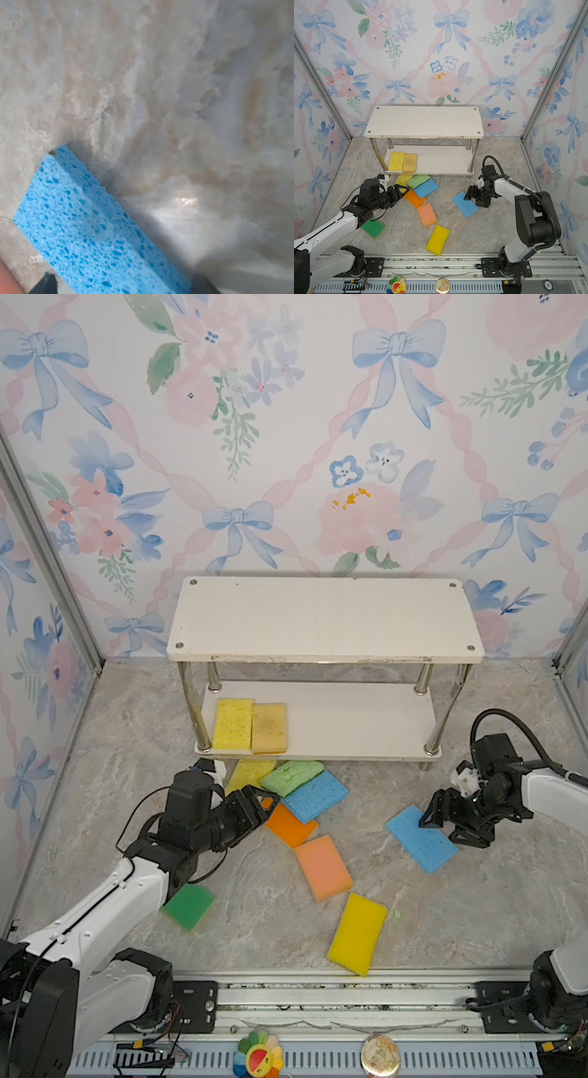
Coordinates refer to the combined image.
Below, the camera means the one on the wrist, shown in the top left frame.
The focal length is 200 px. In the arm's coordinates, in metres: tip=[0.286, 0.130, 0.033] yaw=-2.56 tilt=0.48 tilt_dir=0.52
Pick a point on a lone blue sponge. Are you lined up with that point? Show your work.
Lone blue sponge: at (101, 247)
Going straight down, the gripper lands at: (125, 277)
Offset right in the picture: about -0.014 m
Offset up in the picture: about 0.013 m
Picture right, in the arm's axes = (cos(yaw), sin(yaw)) = (cos(-2.56), sin(-2.56)) = (-0.836, -0.549)
Picture up, in the arm's axes = (-sin(yaw), cos(yaw)) = (0.549, -0.836)
Move = offset right * picture right + offset up * picture up = -0.014 * (-0.836, -0.549) + 0.013 * (0.549, -0.836) = (0.019, -0.003) m
Target = tip + move = (0.286, 0.130) + (0.019, -0.003) = (0.305, 0.127) m
Length of the move = sqrt(0.019^2 + (-0.003)^2) = 0.019 m
Lined up (within 0.02 m)? 0.019 < 0.02, so yes
